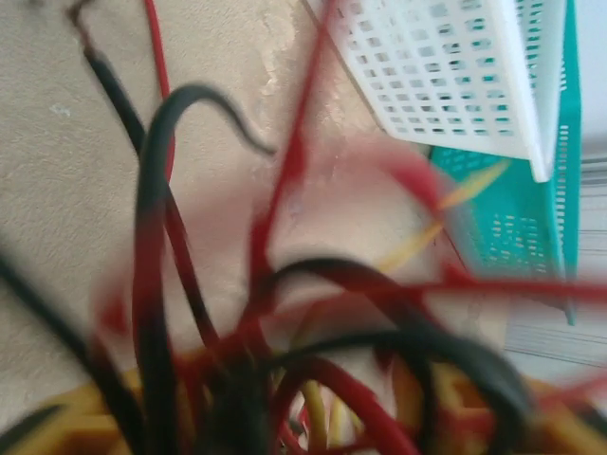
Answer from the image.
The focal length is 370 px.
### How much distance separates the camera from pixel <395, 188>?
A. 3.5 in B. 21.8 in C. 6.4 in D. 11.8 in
D

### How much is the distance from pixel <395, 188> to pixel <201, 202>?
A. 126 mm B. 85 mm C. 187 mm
C

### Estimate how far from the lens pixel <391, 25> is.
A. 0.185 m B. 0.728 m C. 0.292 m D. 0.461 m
A

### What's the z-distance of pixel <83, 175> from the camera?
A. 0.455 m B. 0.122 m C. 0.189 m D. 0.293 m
B

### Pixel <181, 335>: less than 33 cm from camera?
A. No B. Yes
B

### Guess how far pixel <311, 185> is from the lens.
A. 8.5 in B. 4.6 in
A

